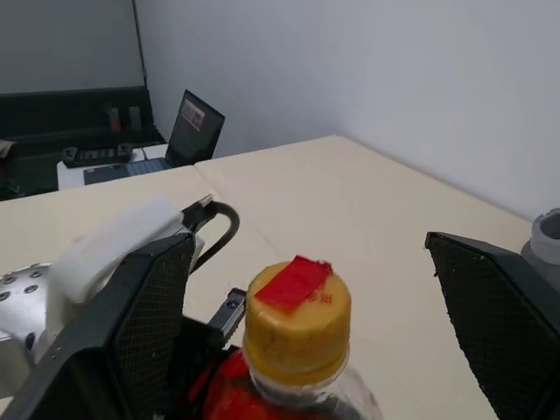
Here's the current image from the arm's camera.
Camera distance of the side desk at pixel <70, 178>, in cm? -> 92 cm
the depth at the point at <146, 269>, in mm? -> 72 mm
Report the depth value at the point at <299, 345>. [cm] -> 8 cm
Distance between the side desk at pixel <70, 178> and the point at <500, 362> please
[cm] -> 106 cm
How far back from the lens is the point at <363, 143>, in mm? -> 806 mm
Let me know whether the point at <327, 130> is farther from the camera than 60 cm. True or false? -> True
